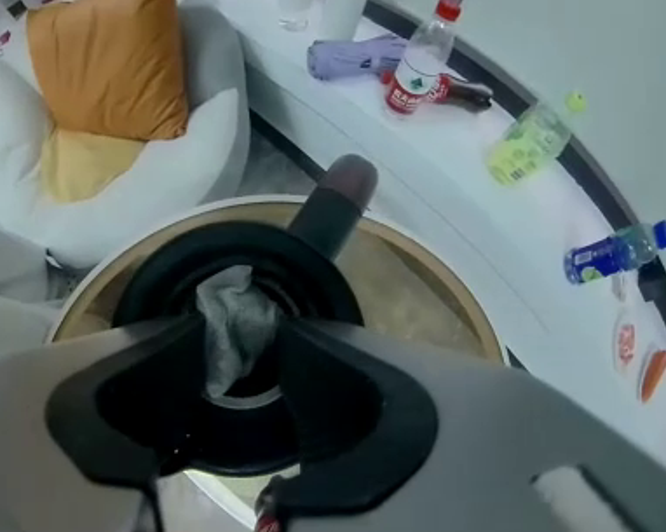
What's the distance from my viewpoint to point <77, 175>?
It's about 441mm away.
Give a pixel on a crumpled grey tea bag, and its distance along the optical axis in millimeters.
<236, 321>, 105mm
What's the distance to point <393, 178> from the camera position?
It's about 562mm away.
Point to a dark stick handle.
<335, 201>
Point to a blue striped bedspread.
I can't answer that: there isn't a blue striped bedspread in the photo.
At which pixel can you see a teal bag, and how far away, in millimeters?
I don't see a teal bag.
